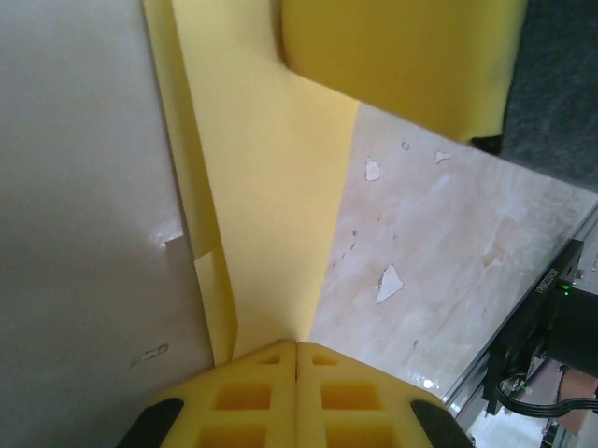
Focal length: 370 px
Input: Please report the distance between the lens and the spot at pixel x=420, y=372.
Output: About 16.5 centimetres.
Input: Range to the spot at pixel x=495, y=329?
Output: About 23.8 centimetres.
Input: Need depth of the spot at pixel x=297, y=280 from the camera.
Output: About 8.8 centimetres.
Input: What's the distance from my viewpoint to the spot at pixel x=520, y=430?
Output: About 44.3 centimetres.
